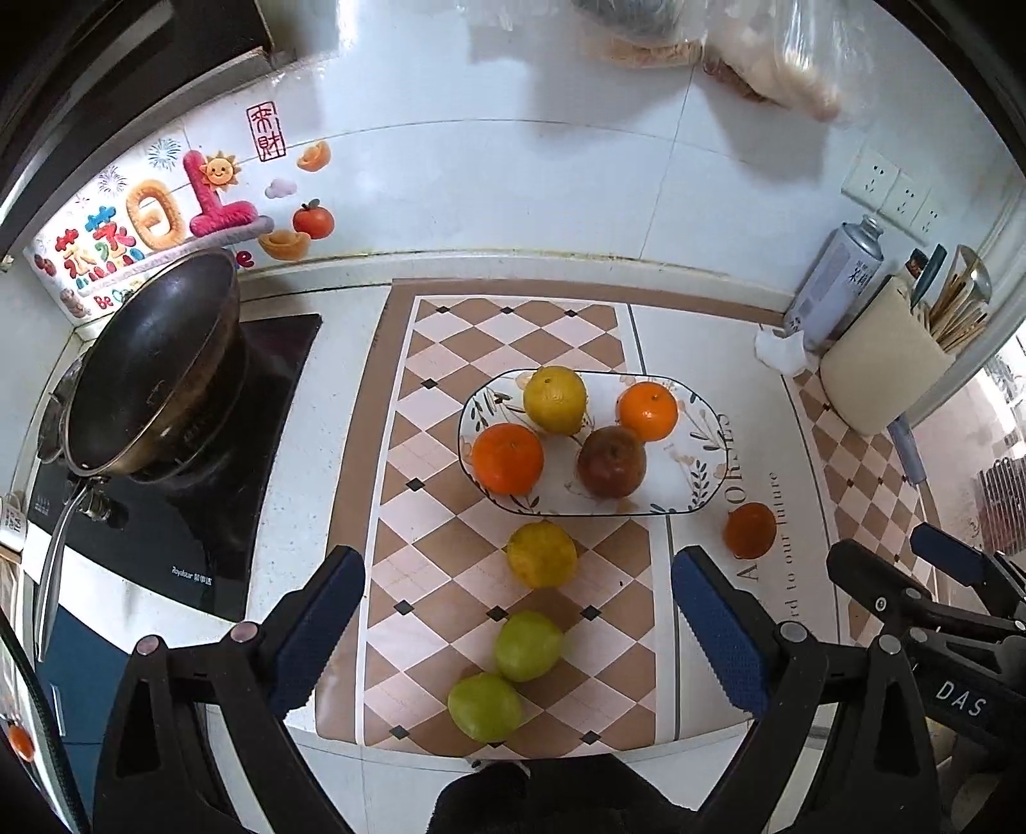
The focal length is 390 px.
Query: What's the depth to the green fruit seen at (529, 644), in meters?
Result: 0.26 meters.
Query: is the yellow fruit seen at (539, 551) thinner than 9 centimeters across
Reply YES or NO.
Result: YES.
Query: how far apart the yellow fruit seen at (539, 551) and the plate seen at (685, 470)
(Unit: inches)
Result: 7 inches.
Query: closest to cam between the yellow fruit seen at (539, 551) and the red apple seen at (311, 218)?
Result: The yellow fruit.
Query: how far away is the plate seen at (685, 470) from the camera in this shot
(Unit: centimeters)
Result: 38 centimeters.
